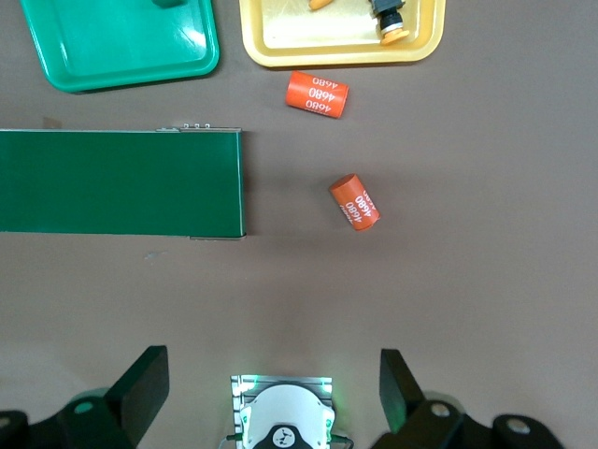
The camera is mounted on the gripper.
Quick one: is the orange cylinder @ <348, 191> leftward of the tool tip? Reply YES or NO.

NO.

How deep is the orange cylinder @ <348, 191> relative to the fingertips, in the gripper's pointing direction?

Approximately 38.1 centimetres.

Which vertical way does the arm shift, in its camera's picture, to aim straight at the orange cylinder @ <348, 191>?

Up.

